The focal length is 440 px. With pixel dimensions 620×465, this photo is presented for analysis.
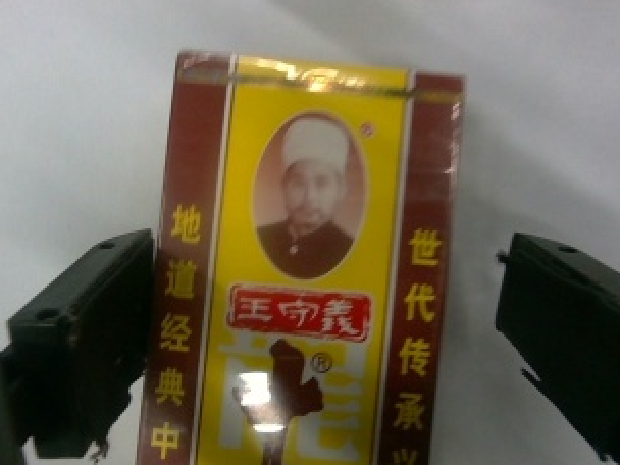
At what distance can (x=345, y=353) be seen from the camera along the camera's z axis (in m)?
0.088

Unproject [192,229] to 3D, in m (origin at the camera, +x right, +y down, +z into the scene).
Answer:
(-0.024, -0.001, 0.088)

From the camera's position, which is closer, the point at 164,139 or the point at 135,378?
the point at 135,378

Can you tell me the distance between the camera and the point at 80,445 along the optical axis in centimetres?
6.2

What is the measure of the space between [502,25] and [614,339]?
0.277 feet

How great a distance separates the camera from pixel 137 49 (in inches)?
4.41

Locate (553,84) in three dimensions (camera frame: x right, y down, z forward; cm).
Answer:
(6.2, -3.8, 11.7)

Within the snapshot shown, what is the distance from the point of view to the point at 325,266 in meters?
0.089

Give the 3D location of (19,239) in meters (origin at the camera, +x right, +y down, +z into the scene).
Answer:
(-0.075, 0.002, 0.110)

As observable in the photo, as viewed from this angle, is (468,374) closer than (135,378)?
No

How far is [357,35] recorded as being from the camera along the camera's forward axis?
11.5 cm

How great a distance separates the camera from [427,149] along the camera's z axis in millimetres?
90

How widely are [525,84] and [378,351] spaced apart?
0.079 metres

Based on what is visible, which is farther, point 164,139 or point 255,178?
point 164,139

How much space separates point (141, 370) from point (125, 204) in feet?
0.145

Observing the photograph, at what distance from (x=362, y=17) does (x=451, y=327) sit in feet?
0.270

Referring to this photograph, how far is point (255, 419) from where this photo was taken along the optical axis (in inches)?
3.44

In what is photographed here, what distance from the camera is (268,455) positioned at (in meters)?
0.087

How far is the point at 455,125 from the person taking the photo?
0.296ft

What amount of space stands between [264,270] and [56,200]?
0.205 feet

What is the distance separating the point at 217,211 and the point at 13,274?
64 mm
